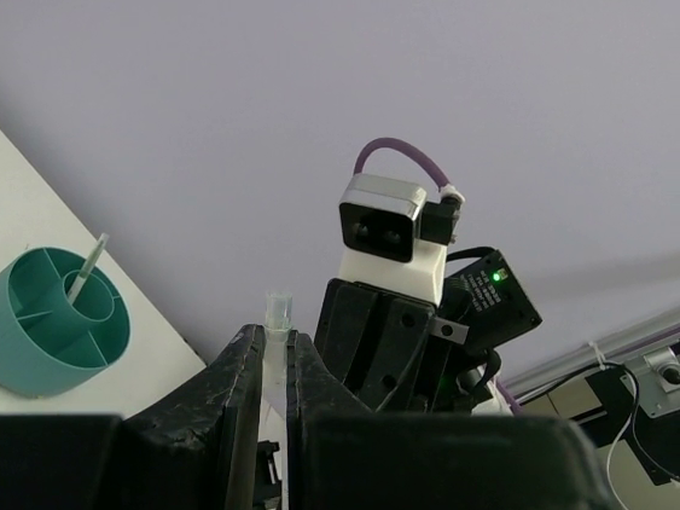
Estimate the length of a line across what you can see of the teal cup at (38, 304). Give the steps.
Real span ≈ 15.1 cm
Edge pixels: (21, 255), (70, 389)
Apparent span = √((70 − 21)² + (389 − 255)²) = 143 px
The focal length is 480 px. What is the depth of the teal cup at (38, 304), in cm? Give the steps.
Distance from the camera = focal length × real span ÷ apparent span = 480 × 15.1 ÷ 143 = 50.7 cm
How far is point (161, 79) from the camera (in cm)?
67.2
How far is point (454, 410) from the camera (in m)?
0.368
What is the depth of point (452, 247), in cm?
70.8
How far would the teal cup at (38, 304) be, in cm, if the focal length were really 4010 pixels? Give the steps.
Distance from the camera = focal length × real span ÷ apparent span = 4010 × 15.1 ÷ 143 = 423.4 cm
